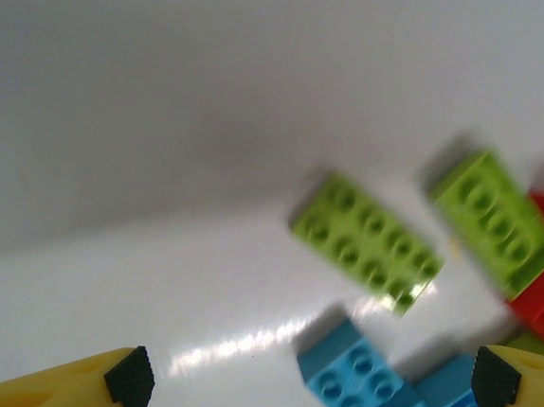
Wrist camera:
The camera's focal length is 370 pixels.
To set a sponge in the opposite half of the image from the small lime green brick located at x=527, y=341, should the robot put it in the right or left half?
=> left
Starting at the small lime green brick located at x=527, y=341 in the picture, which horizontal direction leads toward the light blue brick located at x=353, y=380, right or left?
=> left
